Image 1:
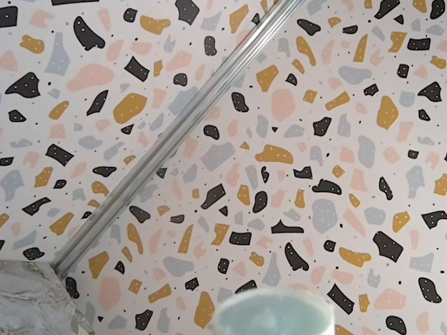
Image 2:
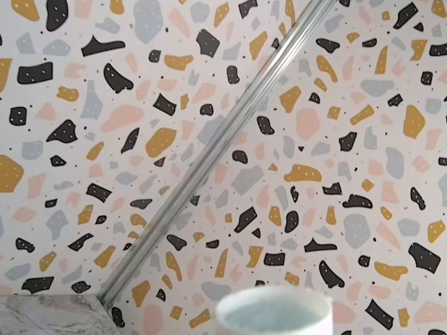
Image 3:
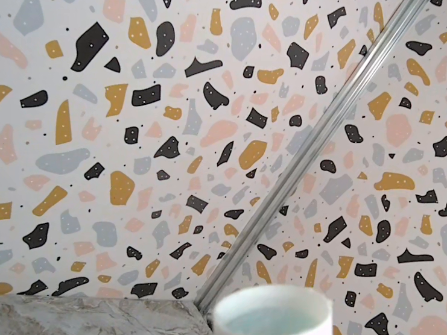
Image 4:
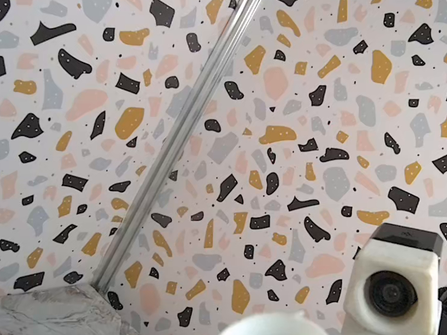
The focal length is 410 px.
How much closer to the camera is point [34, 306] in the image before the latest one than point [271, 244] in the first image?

148 mm

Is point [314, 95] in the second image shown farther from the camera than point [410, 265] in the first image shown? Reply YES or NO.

YES

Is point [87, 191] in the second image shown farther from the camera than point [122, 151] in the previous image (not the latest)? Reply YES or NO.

YES

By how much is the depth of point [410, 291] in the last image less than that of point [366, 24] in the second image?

661 mm

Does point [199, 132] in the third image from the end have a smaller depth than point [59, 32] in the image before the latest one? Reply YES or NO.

NO

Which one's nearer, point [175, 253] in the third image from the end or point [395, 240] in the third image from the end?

Point [395, 240] in the third image from the end

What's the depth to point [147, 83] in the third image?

588 mm

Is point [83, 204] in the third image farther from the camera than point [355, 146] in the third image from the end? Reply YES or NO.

NO

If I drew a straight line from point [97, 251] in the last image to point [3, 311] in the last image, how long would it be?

224 mm

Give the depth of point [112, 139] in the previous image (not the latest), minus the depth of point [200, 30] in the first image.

-149 mm

